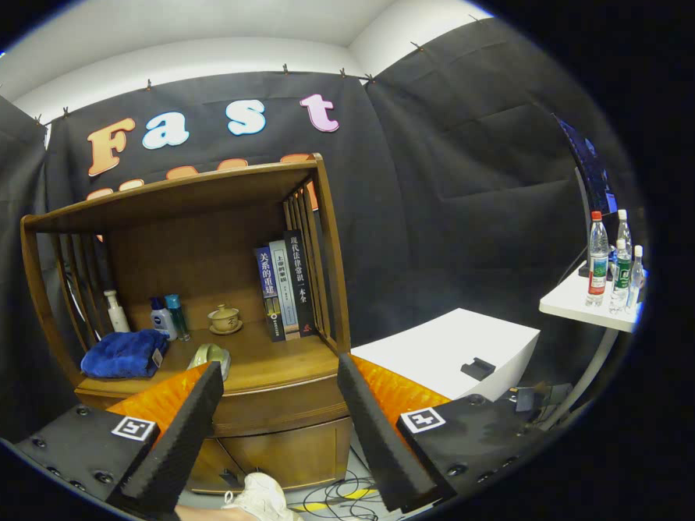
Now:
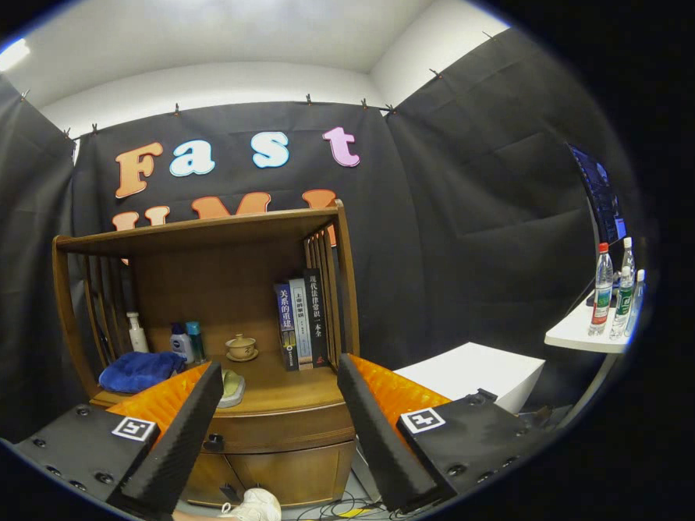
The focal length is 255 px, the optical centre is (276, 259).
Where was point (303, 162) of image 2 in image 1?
[280, 128]
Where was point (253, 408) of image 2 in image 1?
[242, 384]
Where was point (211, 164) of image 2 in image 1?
[185, 134]
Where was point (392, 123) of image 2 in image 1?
[372, 91]
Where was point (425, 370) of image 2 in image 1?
[416, 338]
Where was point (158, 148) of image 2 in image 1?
[130, 123]
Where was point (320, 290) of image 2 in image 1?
[303, 252]
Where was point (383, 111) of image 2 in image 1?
[362, 80]
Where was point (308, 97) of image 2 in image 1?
[285, 66]
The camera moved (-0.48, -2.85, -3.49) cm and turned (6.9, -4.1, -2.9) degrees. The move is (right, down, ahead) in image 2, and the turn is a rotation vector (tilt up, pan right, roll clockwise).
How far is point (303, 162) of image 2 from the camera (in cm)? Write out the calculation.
Match in image 1: (280, 128)
Lens distortion: too large to triangulate
Depth ≈ 125.5 cm
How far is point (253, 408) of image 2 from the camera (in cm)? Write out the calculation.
Match in image 1: (242, 384)
Lens distortion: too large to triangulate
Depth ≈ 41.6 cm
